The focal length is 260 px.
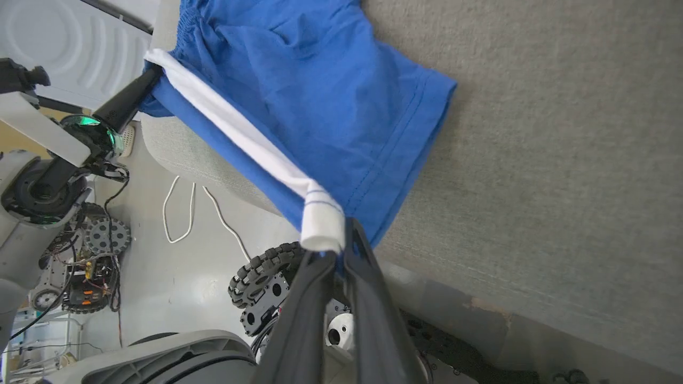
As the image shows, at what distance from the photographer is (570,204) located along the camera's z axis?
4.85 inches

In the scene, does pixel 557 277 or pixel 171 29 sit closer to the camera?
pixel 557 277

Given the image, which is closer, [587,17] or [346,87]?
[587,17]

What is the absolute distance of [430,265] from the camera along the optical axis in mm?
168

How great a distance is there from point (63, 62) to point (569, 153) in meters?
1.832

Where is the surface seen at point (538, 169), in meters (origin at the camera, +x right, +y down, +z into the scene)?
(0.099, -0.011, 0.129)

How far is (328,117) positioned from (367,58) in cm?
4.4

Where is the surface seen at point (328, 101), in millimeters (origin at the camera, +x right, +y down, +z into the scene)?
(-8, -61, 180)

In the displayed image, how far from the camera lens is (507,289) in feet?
0.468

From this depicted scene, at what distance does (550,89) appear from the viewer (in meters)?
0.123

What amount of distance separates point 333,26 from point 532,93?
13.2 cm

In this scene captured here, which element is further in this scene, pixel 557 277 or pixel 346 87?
pixel 346 87

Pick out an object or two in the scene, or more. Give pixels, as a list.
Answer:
- floor (182, 208)

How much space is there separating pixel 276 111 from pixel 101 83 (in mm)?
1659

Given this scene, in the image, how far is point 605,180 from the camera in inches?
4.52

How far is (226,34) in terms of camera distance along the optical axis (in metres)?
0.247

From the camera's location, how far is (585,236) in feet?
0.396

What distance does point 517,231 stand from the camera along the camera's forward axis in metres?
0.137
